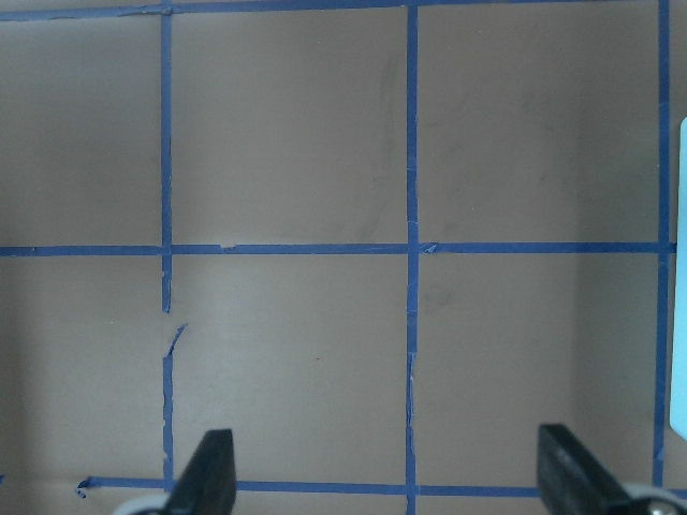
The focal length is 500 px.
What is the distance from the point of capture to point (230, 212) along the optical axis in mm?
495

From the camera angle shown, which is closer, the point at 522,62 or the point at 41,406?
the point at 522,62

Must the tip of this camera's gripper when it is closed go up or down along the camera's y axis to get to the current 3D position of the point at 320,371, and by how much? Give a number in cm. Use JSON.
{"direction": "down", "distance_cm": 5.7}

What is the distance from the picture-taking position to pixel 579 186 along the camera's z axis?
0.48 metres

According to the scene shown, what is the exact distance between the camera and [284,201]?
492 mm

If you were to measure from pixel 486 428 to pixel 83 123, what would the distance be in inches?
19.90

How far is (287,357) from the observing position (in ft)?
1.63

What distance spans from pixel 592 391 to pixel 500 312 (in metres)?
0.12

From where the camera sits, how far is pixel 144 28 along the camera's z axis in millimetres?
493

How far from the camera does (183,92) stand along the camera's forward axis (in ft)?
1.62

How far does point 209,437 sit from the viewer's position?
138mm

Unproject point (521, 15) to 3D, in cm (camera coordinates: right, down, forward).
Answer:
(16.4, -22.9, 47.4)

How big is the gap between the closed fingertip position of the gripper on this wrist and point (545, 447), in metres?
0.05

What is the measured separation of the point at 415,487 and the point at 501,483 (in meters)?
0.09

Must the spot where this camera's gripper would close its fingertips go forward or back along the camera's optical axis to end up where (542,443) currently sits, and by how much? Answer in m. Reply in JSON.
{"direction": "back", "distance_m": 0.018}

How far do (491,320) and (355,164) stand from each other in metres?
0.20

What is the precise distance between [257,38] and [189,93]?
0.284 ft

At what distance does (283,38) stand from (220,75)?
0.07 meters

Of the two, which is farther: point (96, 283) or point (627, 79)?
point (96, 283)

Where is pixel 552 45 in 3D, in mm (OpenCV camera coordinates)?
(193, -200, 473)

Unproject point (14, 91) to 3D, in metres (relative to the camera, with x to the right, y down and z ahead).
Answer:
(-0.342, -0.166, 0.502)

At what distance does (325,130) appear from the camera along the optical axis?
487 millimetres

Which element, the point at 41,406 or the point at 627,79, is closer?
the point at 627,79

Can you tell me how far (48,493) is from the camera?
0.51 meters

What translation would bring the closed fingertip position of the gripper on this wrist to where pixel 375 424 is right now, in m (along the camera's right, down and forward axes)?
(0.014, 0.110, 0.334)
